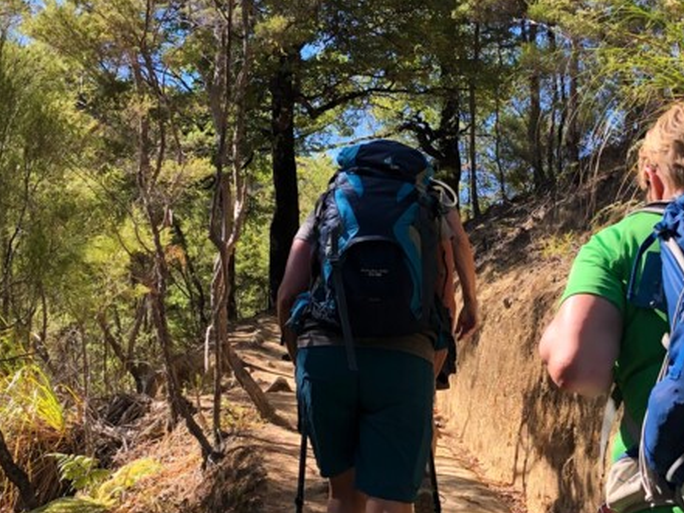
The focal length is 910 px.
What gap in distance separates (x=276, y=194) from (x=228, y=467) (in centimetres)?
1041

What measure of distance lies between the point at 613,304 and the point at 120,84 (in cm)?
500

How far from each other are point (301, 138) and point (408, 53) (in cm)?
414

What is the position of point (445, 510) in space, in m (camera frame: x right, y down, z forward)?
(0.61, 1.49, 5.24)

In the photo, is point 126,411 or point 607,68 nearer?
point 607,68

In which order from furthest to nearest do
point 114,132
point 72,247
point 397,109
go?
point 397,109 → point 72,247 → point 114,132

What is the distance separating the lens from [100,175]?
26.7 ft

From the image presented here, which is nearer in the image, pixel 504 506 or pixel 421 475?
pixel 421 475

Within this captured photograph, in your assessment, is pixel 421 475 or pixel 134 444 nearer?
pixel 421 475

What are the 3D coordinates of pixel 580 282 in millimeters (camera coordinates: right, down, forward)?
(468, 51, 1750)

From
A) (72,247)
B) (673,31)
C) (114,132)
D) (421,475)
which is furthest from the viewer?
(72,247)

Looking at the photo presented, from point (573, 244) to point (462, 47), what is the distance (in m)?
6.62

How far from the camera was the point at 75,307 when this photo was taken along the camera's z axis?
26.8 ft

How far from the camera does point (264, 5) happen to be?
22.3 ft

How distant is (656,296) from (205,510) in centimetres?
436

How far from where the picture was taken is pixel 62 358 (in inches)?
364

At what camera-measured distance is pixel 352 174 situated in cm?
310

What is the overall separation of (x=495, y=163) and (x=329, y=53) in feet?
22.9

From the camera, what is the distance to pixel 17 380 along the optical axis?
7.65m

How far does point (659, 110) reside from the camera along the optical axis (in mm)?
6115

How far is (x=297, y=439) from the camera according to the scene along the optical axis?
644 cm

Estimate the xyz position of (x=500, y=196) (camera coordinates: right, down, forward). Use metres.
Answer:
(3.45, -1.31, 19.64)

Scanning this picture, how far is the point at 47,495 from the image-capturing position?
23.4 ft
